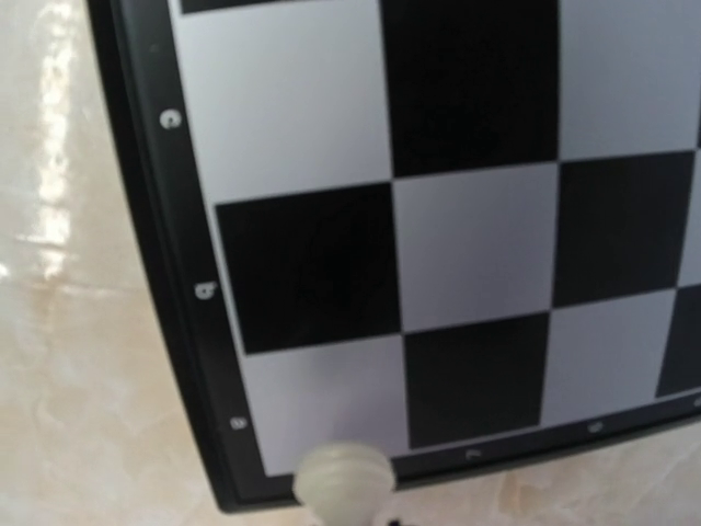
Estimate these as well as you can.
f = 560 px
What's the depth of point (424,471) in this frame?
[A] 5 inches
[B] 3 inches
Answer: A
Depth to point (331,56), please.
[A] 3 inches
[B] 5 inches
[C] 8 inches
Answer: A
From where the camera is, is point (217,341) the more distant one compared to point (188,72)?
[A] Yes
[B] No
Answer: A
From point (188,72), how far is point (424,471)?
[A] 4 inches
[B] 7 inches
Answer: A
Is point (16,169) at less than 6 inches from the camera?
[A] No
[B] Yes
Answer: B
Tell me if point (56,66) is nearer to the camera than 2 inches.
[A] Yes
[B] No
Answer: B
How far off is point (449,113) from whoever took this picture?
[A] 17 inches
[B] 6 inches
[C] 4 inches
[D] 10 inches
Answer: C
